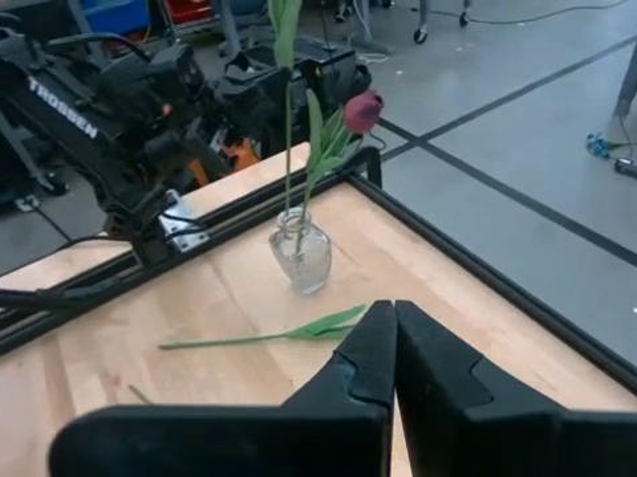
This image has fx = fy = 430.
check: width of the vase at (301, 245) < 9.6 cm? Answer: Yes.
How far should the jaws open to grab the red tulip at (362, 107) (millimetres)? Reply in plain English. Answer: The real-world width of the red tulip at (362, 107) is close to 33 mm.
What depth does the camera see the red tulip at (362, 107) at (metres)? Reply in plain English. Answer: The camera is separated from the red tulip at (362, 107) by 0.407 m.
